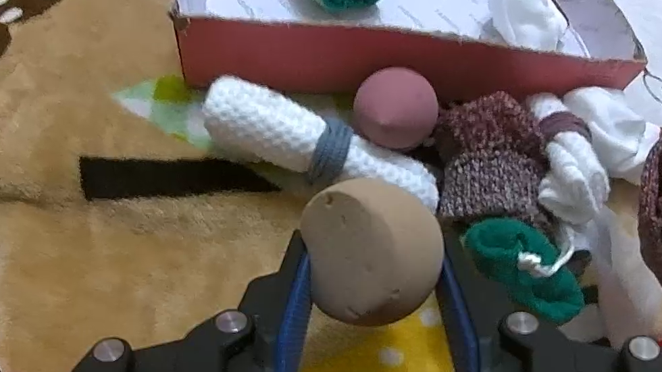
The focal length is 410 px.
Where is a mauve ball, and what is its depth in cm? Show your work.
Pixel: (396, 109)
Edges: (357, 89), (434, 127)
Size in the image = √((434 − 357)² + (127 − 89)²) = 86 px
Physical size ≈ 3.7 cm
Depth = focal length × physical size ÷ size in the image = 410 × 3.7 ÷ 86 = 17.6 cm
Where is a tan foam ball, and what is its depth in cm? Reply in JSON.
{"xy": [372, 250], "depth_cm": 9.2}
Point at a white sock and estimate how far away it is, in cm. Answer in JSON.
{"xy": [527, 17], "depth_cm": 24.1}
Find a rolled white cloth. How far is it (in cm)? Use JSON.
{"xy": [281, 129], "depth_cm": 15.9}
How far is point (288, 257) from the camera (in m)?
0.101
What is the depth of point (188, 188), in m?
0.169
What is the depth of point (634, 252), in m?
0.203
